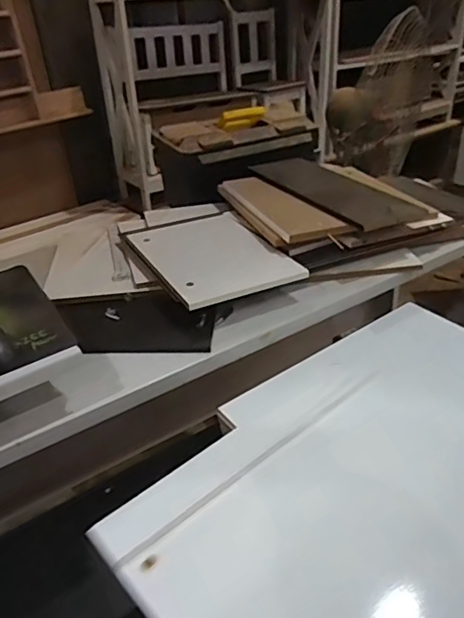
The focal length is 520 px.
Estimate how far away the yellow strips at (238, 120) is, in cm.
131.9
